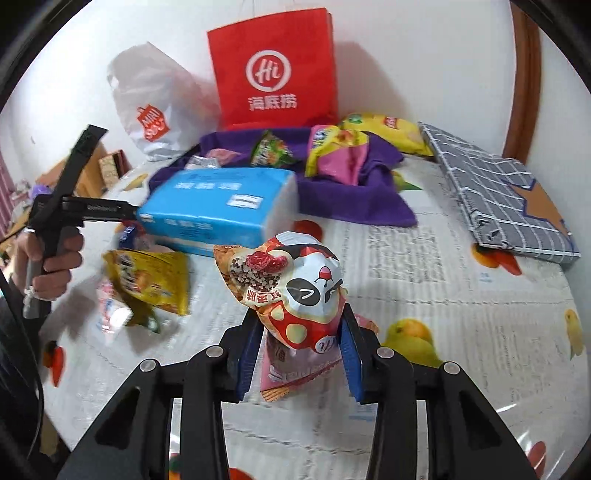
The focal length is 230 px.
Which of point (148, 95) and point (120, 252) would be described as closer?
point (120, 252)

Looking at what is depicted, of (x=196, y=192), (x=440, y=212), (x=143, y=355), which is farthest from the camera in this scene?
(x=440, y=212)

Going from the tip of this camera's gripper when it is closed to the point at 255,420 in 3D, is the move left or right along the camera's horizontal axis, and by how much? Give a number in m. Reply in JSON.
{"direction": "left", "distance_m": 0.029}

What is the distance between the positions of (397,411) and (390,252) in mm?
176

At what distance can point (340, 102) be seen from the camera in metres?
0.427

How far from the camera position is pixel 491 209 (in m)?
0.206

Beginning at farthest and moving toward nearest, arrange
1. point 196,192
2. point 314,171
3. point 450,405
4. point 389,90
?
point 389,90 > point 314,171 > point 196,192 > point 450,405

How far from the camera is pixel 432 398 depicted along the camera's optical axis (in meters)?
0.060

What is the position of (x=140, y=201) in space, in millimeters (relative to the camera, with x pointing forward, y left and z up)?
(320, 281, 87)

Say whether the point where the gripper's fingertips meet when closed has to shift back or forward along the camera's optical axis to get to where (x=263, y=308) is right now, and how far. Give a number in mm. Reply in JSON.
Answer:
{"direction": "back", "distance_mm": 36}

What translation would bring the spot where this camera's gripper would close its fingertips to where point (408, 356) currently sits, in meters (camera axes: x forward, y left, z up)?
(0.009, -0.077, -0.039)

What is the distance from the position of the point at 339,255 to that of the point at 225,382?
162 mm

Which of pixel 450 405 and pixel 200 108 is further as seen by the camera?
pixel 200 108

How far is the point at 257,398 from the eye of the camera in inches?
4.86

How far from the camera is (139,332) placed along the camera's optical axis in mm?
156

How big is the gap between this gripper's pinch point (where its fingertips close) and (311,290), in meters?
0.043

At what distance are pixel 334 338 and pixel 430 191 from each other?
10.56 inches

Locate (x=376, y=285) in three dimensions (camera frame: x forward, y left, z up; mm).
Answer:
(184, -64, -29)

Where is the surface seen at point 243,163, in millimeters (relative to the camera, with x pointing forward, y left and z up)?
(336, 90, 140)

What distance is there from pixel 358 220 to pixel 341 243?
0.126 ft

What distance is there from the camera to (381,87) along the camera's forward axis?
1.247 ft

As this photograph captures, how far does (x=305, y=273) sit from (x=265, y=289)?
0.018 meters

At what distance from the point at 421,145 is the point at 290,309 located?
0.406 meters

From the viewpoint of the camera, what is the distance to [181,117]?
369mm

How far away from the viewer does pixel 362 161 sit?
0.877 feet

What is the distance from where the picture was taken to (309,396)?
0.407 feet

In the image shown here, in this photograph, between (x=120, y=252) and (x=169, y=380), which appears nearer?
(x=169, y=380)
